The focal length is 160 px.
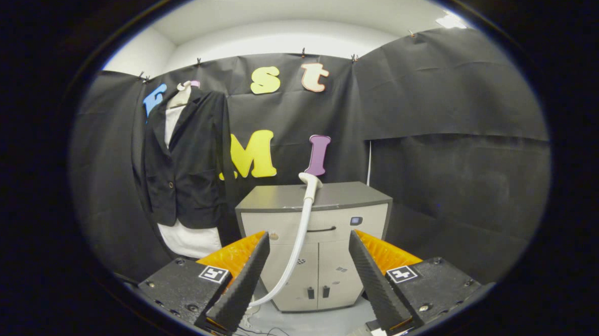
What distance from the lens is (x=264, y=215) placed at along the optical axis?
465mm

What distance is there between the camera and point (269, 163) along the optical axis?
3.243ft

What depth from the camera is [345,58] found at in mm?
933

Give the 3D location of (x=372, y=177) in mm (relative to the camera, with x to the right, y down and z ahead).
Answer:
(480, 78, 994)

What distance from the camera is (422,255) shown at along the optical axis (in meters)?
0.501

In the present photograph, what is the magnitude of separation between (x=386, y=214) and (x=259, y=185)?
0.754 meters

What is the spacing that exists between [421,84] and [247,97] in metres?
0.992

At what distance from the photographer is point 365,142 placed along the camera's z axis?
3.285 ft

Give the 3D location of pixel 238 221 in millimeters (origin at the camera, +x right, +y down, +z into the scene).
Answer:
(-198, 192, 467)

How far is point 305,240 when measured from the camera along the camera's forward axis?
0.481 meters

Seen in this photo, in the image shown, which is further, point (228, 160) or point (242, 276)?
point (228, 160)

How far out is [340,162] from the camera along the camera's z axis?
3.375 ft

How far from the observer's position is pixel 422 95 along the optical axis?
477 millimetres

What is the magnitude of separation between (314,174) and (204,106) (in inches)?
30.84

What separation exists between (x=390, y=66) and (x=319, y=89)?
0.509m

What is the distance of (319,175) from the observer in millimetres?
1048

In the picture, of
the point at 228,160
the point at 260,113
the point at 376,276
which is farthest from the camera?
the point at 260,113

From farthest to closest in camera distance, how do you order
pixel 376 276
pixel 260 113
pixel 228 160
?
pixel 260 113, pixel 228 160, pixel 376 276

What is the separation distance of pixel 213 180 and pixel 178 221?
0.244m

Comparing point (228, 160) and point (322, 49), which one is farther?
point (322, 49)

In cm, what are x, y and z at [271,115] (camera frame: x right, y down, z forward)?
(-17.7, -37.2, 95.9)

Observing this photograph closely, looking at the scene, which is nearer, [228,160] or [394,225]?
[228,160]

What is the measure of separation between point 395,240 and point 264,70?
150.5 cm
